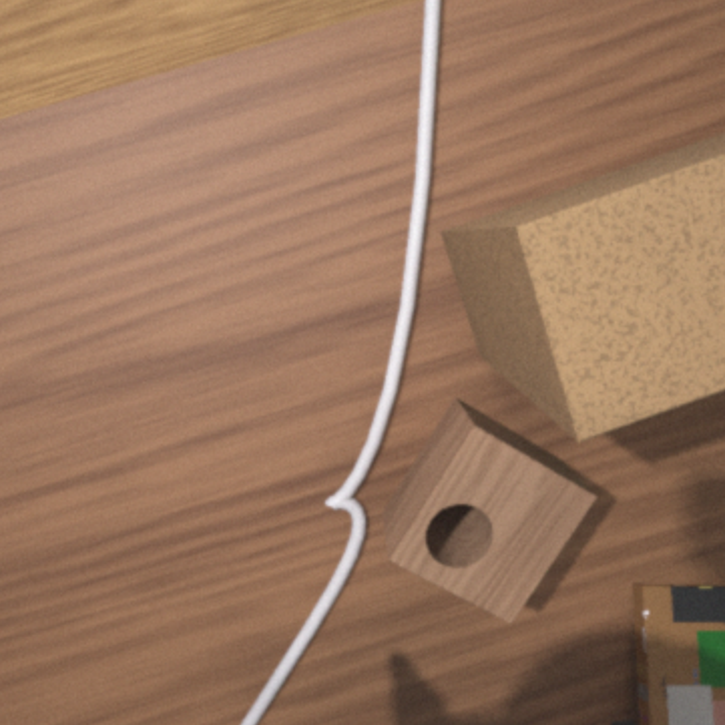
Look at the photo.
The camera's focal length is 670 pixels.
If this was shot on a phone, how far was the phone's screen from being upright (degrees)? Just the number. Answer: 79
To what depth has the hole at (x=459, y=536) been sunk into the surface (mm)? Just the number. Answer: 44
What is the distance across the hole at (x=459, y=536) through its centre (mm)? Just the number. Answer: 27
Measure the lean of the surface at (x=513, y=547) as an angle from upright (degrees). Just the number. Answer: 90
